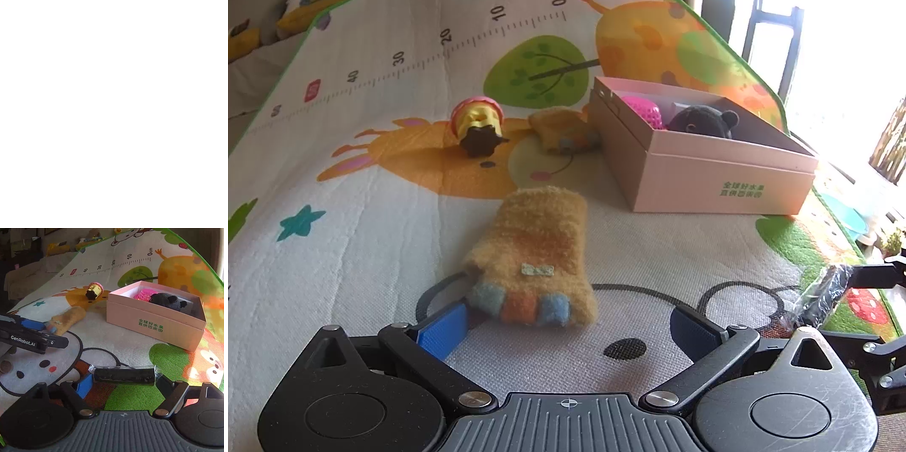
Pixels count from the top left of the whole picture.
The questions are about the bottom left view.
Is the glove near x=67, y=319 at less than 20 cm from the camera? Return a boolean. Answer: false
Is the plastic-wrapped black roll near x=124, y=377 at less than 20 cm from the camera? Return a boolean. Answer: true
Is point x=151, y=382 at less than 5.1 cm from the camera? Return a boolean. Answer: false
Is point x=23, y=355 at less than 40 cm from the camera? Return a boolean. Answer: true
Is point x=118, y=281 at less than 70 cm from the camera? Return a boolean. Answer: true
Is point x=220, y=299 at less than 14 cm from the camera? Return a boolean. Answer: false
